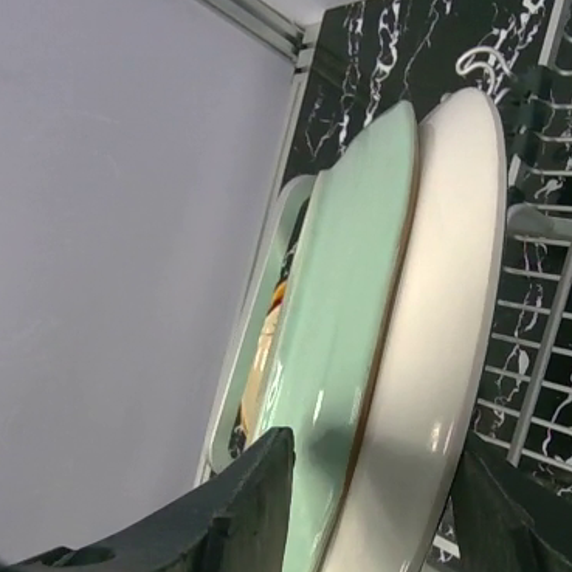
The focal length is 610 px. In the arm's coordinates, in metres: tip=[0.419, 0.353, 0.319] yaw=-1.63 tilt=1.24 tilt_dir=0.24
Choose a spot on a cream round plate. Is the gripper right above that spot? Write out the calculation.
Cream round plate: pixel (448, 284)
Spot straight below the gripper: (369, 440)
Gap right in the image ≈ 0.031 m
Gap up in the image ≈ 0.030 m
Image right, in the arm's axes = (cos(yaw), sin(yaw)) = (cos(-1.63), sin(-1.63)) = (-0.059, -0.998)
Image up, in the arm's axes = (-sin(yaw), cos(yaw)) = (0.998, -0.059)
Move = gap right * image right + gap up * image up = 0.031 * (-0.059, -0.998) + 0.030 * (0.998, -0.059) = (0.028, -0.033) m
New position = tip + move = (0.419, 0.353) + (0.028, -0.033) = (0.447, 0.320) m
Distance to move = sqrt(0.028^2 + (-0.033)^2) = 0.043 m
Lined up (within 0.02 m)? 0.043 >= 0.02, so no
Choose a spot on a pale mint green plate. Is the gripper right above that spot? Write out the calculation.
Pale mint green plate: pixel (337, 327)
Spot straight below the gripper: (369, 440)
Gap right in the image ≈ -0.007 m
Gap up in the image ≈ 0.030 m
Image right, in the arm's axes = (cos(yaw), sin(yaw)) = (cos(-1.63), sin(-1.63)) = (-0.059, -0.998)
Image up, in the arm's axes = (-sin(yaw), cos(yaw)) = (0.998, -0.059)
Move = gap right * image right + gap up * image up = -0.007 * (-0.059, -0.998) + 0.030 * (0.998, -0.059) = (0.030, 0.005) m
New position = tip + move = (0.419, 0.353) + (0.030, 0.005) = (0.449, 0.358) m
Distance to move = sqrt(0.030^2 + 0.005^2) = 0.030 m
Lined up (within 0.02 m)? 0.030 >= 0.02, so no
